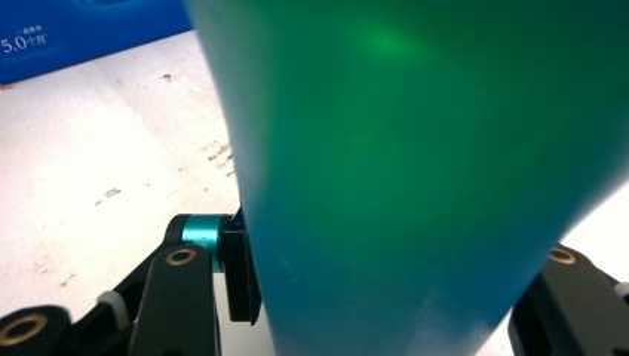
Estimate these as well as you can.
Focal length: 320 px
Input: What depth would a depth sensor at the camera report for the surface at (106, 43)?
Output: about 32.2 cm
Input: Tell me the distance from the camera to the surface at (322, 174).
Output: about 4.5 cm
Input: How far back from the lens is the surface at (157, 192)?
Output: about 20.5 cm
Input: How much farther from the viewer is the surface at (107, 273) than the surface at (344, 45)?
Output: about 13.0 cm
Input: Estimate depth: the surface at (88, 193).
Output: about 20.2 cm
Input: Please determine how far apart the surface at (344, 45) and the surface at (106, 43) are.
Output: about 37.6 cm
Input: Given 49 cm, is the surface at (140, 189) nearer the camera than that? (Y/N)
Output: Y
